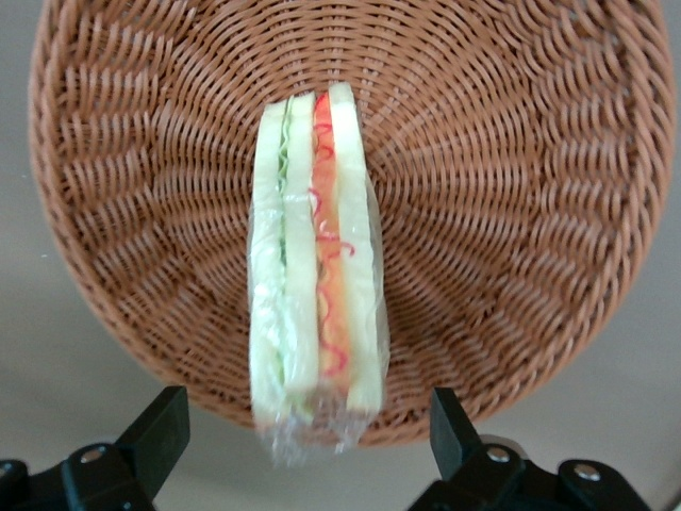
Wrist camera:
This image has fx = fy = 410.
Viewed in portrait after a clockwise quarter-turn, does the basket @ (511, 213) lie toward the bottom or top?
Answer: bottom
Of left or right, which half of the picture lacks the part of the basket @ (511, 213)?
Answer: left
